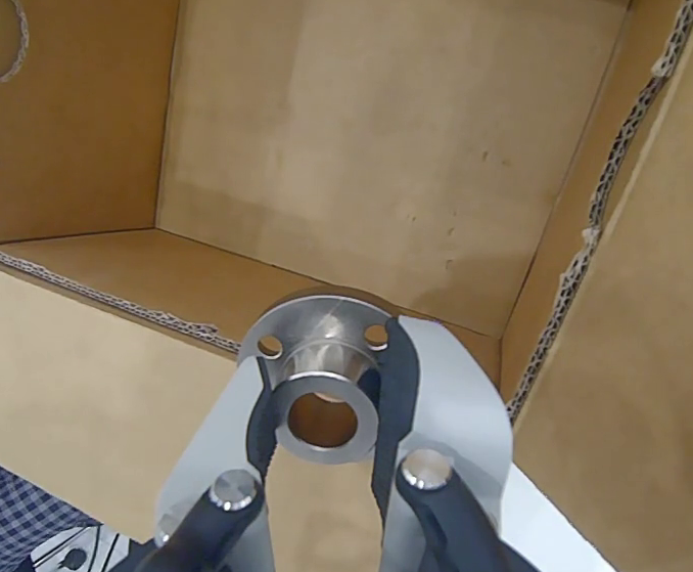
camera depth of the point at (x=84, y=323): 24.4 cm
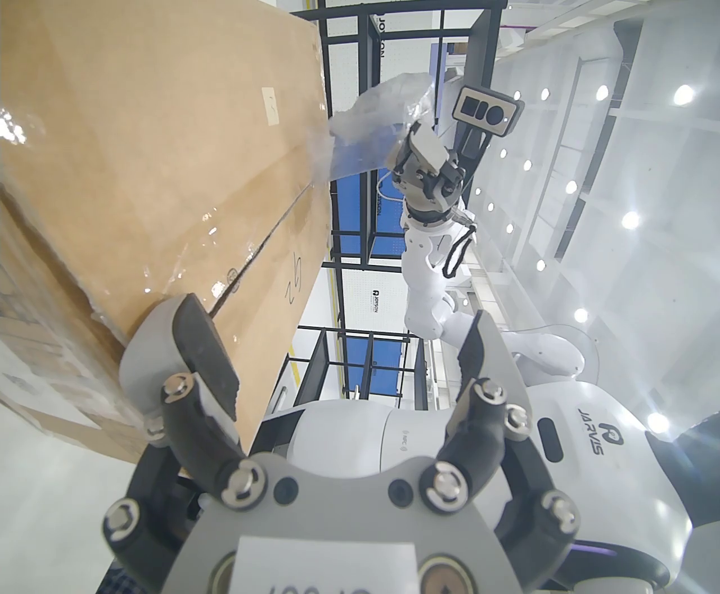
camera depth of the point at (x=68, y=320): 6.9 cm
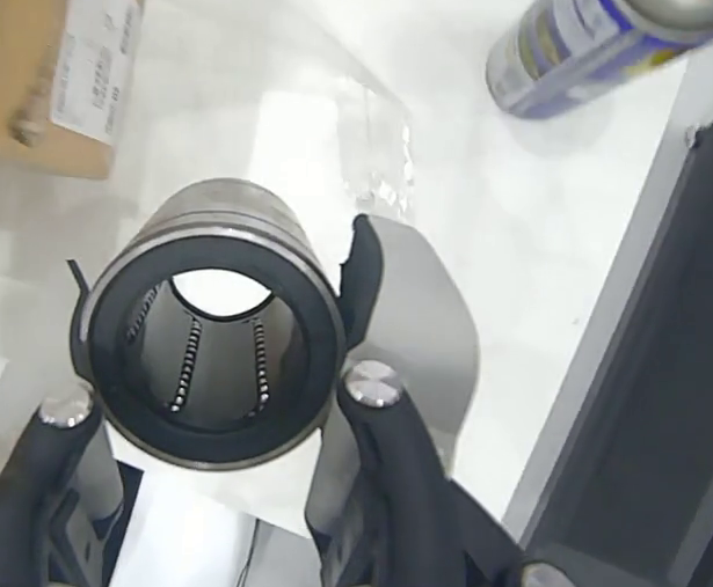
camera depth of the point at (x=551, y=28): 27.3 cm
